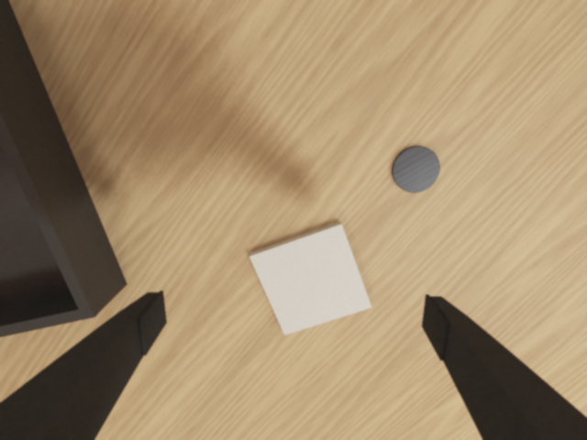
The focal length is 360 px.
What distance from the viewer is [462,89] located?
157 mm

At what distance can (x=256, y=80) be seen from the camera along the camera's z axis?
0.519 feet

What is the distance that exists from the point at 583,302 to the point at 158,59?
237 mm

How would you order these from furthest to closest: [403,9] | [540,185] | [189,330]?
[189,330]
[540,185]
[403,9]

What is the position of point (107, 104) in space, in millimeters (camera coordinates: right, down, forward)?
(-83, -52, 162)

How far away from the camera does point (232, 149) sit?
16.7 cm

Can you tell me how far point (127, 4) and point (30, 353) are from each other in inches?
7.46

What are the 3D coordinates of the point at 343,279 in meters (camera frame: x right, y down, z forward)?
(0.025, 0.029, 0.180)

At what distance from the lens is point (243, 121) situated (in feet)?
0.536

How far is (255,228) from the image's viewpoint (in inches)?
7.02

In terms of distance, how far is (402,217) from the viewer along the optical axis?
0.175m

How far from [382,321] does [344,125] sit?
0.339 ft

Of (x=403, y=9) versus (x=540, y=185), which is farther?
(x=540, y=185)

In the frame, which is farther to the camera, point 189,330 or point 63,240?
point 189,330

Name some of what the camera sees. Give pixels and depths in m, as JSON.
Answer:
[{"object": "tile", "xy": [311, 279], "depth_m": 0.180}, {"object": "coin", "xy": [415, 169], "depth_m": 0.166}]

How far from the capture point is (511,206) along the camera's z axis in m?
0.172

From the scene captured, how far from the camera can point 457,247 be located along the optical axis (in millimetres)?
179

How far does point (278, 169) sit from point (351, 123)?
1.54 inches
